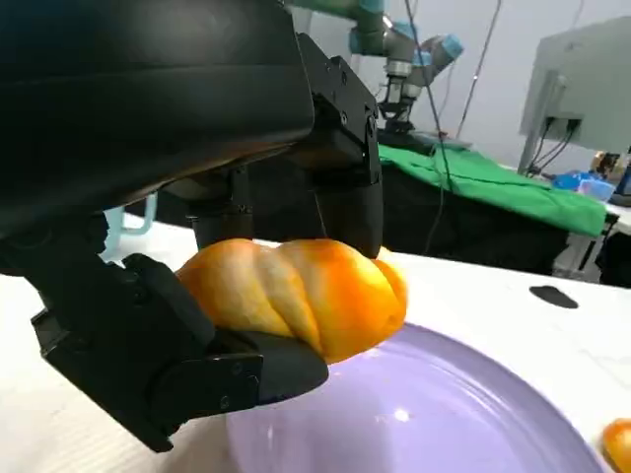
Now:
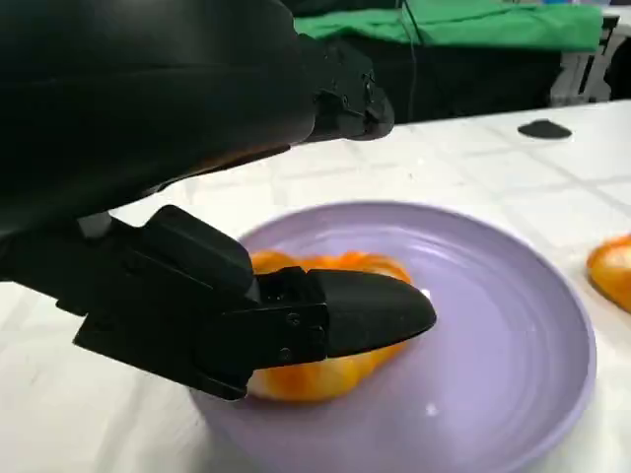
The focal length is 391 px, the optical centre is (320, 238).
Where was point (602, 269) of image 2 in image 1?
[618, 444]
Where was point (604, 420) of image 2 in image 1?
out of view
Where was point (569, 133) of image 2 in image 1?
[575, 305]
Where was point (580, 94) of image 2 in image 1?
[579, 270]
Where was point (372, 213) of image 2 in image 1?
[398, 330]
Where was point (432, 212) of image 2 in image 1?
[455, 344]
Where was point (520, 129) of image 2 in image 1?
[530, 289]
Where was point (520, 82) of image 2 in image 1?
[528, 246]
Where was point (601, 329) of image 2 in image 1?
out of view
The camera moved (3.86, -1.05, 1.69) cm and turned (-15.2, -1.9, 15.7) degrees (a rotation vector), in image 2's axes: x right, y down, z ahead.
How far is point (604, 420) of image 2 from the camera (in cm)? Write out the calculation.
Same point in image 1: out of view, so can't triangulate
Depth by eye ≈ 17.1 cm
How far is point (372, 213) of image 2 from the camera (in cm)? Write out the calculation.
Same point in image 1: (398, 330)
Lens distortion: small
Corrected for the turn = (398, 330) rotated by (15.2, 1.9, -15.7) degrees = (418, 200)
Shift in x = 418 - 372 = 46 px
Pixels from centre = 418 - 320 = 98 px
Depth = (focal length × move right - pixels from centre × move ahead) / shift = (391 × 3.86 - 98 × 1.69) / 46 = (1509.26 - 165.62) / 46 = 1343.64 / 46 = 29.2 cm
